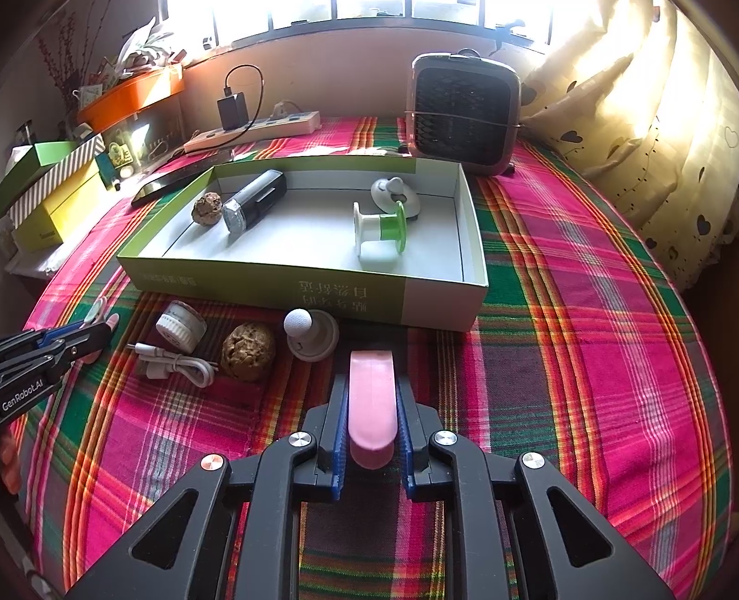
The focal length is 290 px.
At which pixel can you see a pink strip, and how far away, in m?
[372, 399], 0.101 m

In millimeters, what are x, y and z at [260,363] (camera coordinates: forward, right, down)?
(116, -47, 27)

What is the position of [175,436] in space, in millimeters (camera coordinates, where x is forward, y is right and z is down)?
(106, -95, 66)

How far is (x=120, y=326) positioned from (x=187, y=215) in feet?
0.379

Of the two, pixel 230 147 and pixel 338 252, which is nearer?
pixel 338 252

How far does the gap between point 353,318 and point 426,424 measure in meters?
0.078

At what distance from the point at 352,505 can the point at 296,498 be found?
4.6 cm

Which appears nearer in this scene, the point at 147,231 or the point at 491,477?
the point at 491,477

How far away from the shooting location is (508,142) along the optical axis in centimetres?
23.0

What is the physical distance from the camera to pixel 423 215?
21.2 centimetres

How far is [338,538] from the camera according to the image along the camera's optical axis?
82 mm

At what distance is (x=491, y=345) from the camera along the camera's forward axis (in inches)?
5.50

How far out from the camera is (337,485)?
0.209 ft

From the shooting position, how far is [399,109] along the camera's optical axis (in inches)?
18.33

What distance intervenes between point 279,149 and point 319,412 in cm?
36.9

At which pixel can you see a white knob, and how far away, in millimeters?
[306,334], 123 millimeters

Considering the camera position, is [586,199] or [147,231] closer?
[147,231]

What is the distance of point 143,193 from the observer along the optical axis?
287mm

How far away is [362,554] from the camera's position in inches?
3.06
